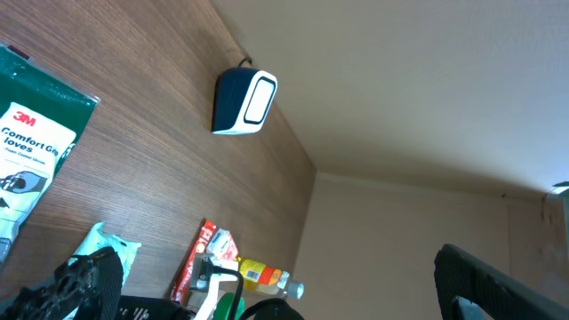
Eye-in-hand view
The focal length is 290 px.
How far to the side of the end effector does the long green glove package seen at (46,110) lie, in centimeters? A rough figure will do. 22 centimeters left, roughly.
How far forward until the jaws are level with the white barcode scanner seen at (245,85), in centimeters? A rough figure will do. 40 centimeters in the pointing direction.
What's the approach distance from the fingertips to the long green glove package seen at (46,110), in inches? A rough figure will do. That'd be 7 inches.
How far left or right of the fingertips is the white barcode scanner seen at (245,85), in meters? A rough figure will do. Just about 0.06 meters left.
